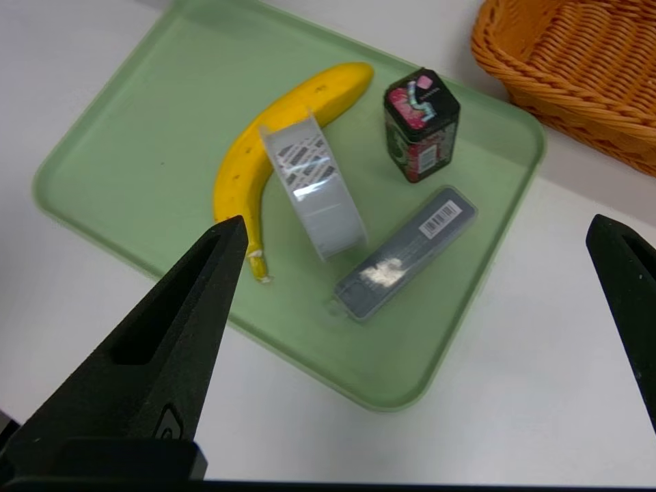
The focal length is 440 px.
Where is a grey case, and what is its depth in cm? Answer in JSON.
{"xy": [407, 253], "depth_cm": 33.8}
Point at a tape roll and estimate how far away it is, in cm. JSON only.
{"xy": [316, 184], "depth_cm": 27.1}
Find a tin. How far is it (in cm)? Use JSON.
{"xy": [422, 123], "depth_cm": 29.4}
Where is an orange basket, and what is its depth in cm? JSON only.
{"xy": [653, 88], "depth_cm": 37.2}
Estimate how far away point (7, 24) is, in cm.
44.8
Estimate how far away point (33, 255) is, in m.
0.373
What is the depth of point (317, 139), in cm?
27.7
